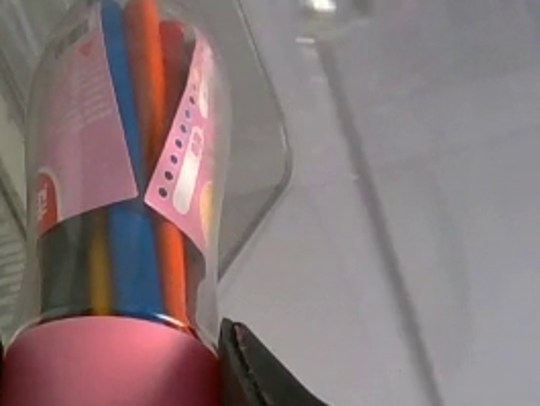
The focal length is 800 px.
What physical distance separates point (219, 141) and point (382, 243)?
0.23 m

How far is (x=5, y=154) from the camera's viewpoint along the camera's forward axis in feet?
0.59

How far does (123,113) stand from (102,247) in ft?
0.10

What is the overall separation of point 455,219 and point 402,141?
0.146ft

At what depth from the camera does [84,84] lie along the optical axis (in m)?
0.16

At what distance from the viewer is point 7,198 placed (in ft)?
0.60

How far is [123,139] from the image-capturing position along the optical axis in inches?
5.77

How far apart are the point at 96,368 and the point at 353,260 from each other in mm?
280

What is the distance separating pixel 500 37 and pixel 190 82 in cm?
19.7

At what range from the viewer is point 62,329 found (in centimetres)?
11.7

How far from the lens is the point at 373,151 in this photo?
0.36 metres

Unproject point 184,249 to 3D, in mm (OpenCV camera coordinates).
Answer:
(-15, 8, 137)

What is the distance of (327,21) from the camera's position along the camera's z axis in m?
0.33

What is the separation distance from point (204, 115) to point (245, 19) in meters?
0.18

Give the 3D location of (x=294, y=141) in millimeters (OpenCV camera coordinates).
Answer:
(9, -26, 353)

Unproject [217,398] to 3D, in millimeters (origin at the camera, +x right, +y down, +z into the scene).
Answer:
(-7, 25, 102)

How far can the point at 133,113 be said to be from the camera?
5.93 inches

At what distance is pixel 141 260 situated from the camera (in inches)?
5.11
